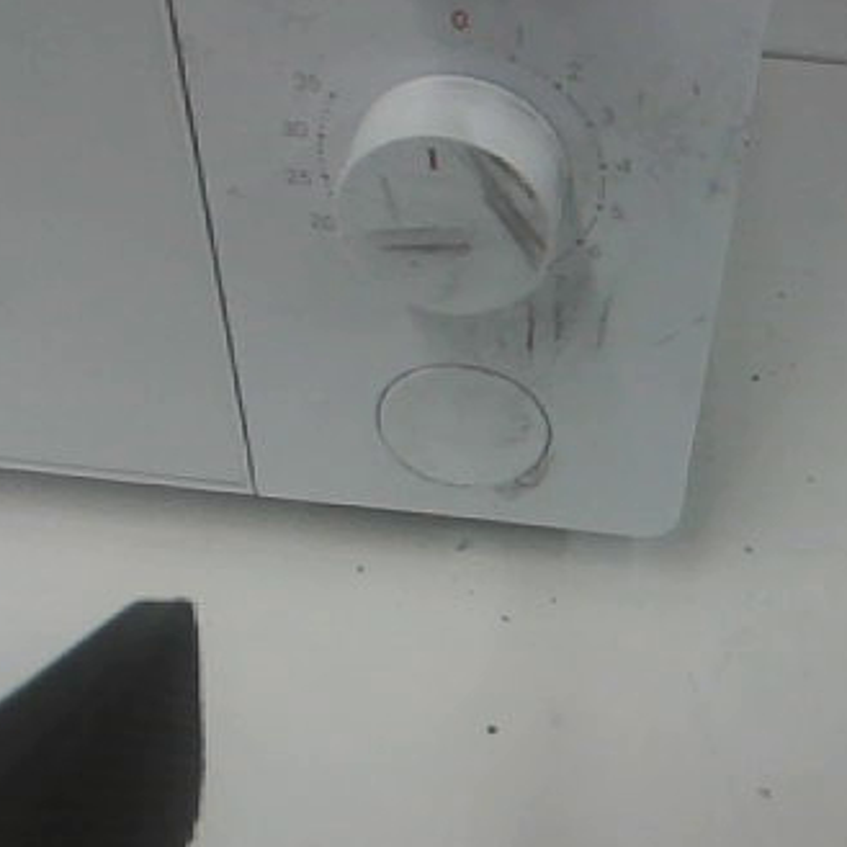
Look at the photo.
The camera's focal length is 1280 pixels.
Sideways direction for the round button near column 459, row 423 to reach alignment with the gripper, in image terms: right.
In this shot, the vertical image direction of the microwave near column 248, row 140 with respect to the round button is up.
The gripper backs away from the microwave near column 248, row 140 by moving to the right.
